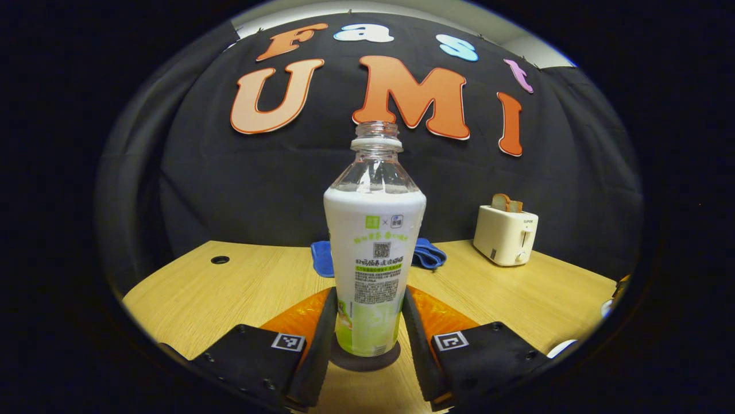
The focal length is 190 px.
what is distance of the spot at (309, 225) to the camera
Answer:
About 0.496 metres.
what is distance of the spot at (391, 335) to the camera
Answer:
About 0.111 metres.
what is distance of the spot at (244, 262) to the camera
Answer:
About 0.370 metres.
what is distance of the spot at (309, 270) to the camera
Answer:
About 0.385 metres.
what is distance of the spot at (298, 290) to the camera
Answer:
About 0.297 metres.
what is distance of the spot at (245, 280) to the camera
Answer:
About 0.294 metres.
